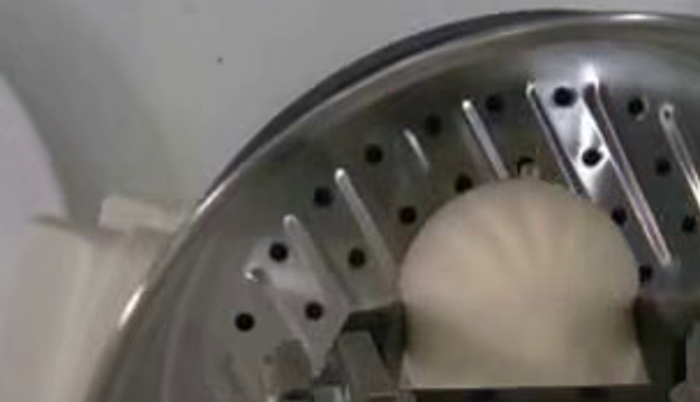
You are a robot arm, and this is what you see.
the perforated tray at (x=687, y=155) depth (from camera) - 0.259 m
depth of the spot at pixel (x=209, y=222) - 0.197 m
camera-to-spot at pixel (x=149, y=58) distance - 0.410 m
the spot at pixel (x=75, y=8) compared to the spot at pixel (x=465, y=319), nearer - the spot at pixel (x=465, y=319)
the spot at pixel (x=527, y=93) depth (from camera) - 0.255 m
the perforated tray at (x=687, y=155) distance from the spot at pixel (x=42, y=107) - 0.314 m
